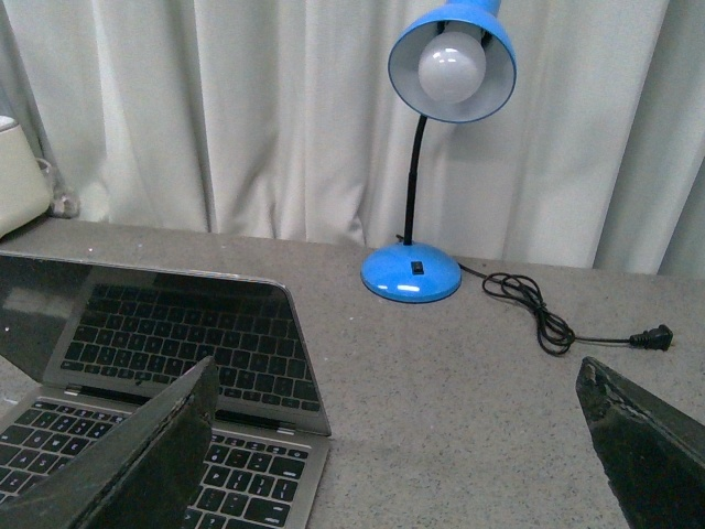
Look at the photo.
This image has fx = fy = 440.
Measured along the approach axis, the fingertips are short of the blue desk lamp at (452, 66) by 0.347 metres.
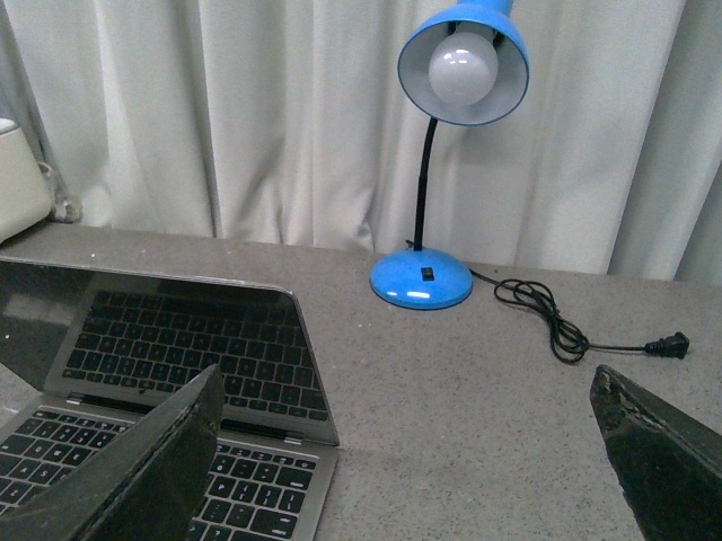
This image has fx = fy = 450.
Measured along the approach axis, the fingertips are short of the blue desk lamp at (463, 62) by 0.347 metres.
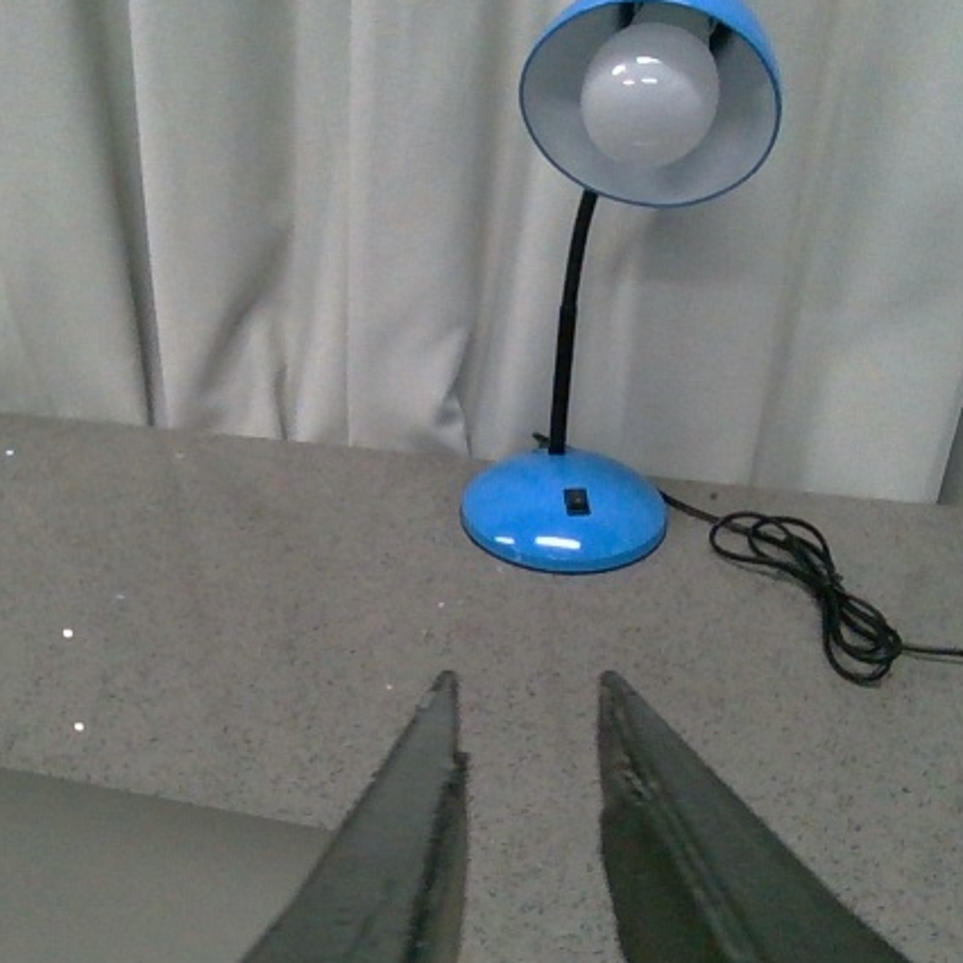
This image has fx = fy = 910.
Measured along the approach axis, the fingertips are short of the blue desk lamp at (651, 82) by 0.346 metres.
